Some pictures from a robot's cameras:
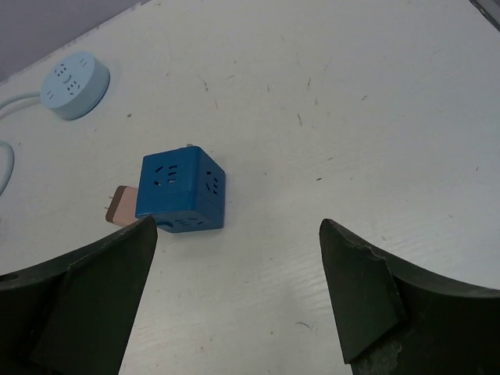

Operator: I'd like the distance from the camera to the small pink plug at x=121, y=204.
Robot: 31.0 centimeters
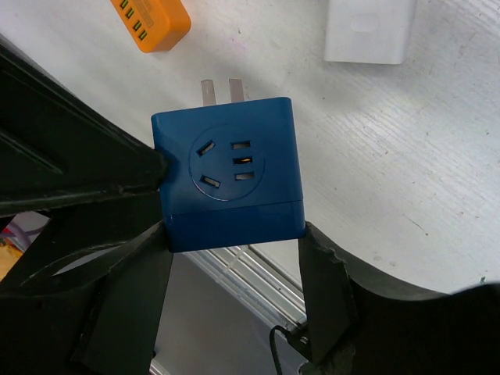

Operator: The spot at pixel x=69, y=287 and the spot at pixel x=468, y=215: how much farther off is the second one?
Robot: 18.4 centimeters
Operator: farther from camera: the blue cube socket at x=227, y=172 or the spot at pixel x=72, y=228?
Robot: the spot at pixel x=72, y=228
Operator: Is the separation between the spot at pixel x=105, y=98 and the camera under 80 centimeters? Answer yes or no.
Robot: yes
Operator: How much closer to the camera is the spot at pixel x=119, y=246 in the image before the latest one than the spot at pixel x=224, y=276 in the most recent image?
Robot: 33.8 centimeters
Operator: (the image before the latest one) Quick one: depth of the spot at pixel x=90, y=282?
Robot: 9.1 centimeters
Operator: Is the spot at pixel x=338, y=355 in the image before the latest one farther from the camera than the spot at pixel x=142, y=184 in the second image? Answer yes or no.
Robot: yes
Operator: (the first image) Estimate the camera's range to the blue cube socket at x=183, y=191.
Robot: 24.9 centimeters
